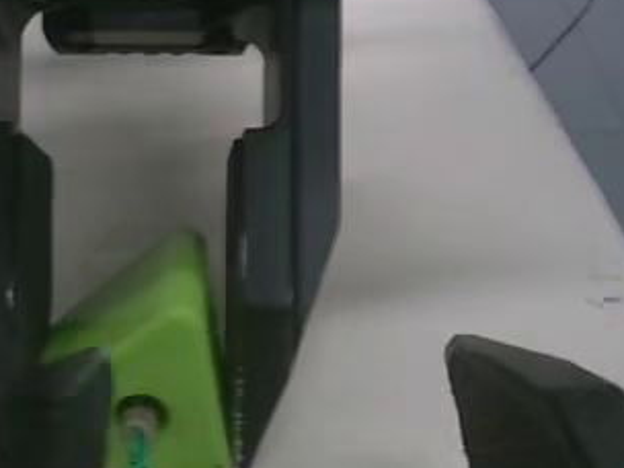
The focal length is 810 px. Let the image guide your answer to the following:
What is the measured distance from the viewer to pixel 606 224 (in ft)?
0.560

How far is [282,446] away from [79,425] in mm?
58

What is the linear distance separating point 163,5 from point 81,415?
0.086 metres

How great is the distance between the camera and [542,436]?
0.242 feet

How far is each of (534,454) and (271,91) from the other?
0.070 metres

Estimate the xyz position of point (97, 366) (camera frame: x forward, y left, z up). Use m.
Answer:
(0.084, 0.023, -0.014)

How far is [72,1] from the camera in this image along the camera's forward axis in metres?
0.136

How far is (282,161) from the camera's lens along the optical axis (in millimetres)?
116

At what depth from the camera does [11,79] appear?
0.428 feet

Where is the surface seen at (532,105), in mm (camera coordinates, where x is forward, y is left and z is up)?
(192, -49, 29)

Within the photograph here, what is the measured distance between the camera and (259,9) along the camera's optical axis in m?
0.133

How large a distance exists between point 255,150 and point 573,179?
88 millimetres

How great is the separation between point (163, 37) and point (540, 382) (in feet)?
0.318

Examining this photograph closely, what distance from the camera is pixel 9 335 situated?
111 millimetres

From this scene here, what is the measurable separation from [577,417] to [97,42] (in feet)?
0.359

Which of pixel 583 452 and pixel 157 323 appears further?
pixel 157 323

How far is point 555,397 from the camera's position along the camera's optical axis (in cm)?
7.6

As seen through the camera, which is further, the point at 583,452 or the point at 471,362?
the point at 471,362

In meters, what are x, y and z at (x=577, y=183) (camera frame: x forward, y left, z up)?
(0.177, -0.054, 0.010)

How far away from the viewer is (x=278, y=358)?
0.112 meters
